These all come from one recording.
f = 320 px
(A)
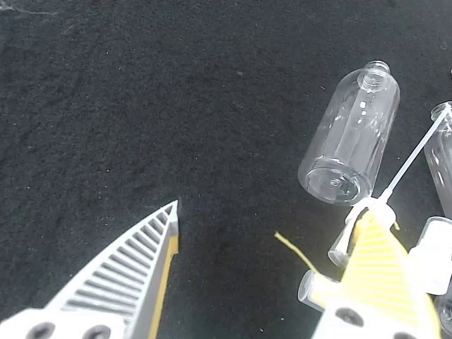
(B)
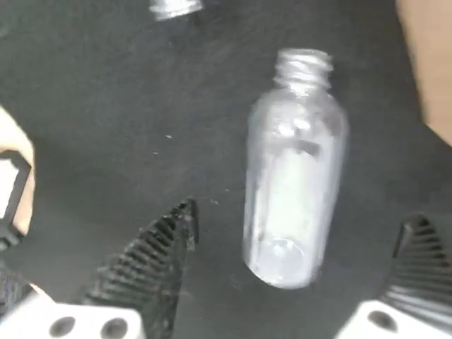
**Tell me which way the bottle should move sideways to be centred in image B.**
Left.

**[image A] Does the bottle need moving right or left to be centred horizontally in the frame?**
Left.

